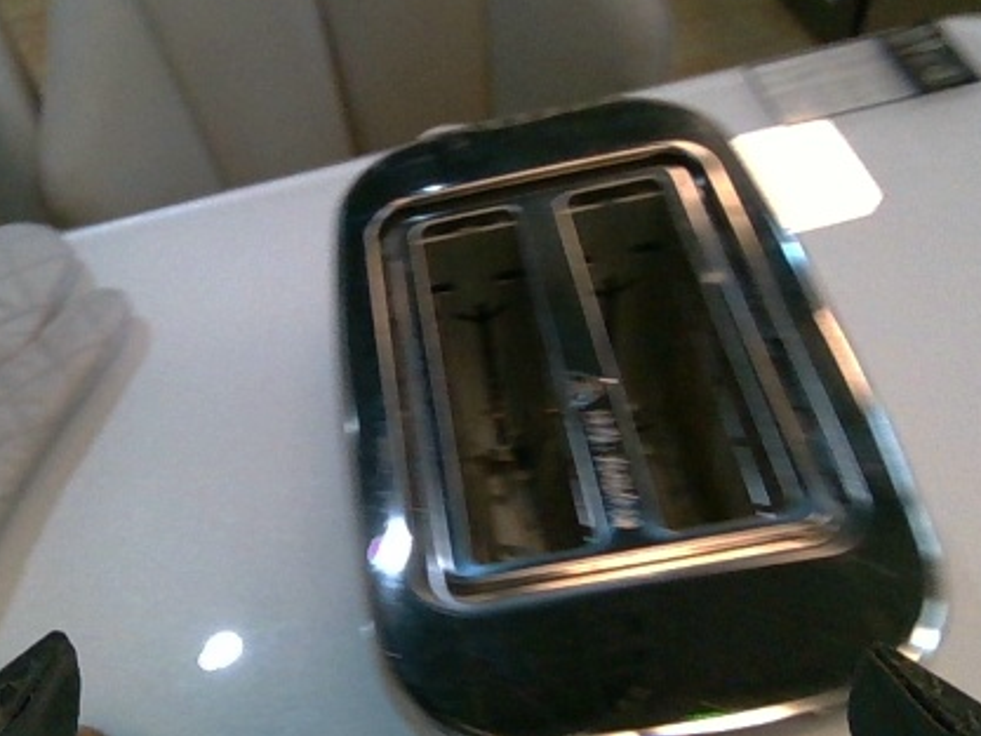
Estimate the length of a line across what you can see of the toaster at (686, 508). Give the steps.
Physical size ~ 14.9 cm
Opposite edges: (362, 563), (907, 472)
Size in the image = sqrt((907 - 362)**2 + (563 - 472)**2) = 553 px
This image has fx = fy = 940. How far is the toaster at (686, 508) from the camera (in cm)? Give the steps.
Depth = focal length * physical size / size in the image = 940 * 14.9 / 553 = 25.3 cm
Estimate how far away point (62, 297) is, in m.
0.611
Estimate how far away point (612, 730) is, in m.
0.228
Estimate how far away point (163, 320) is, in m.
0.613
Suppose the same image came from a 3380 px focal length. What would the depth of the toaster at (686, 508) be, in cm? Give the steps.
Depth = focal length * physical size / size in the image = 3380 * 14.9 / 553 = 91.1 cm
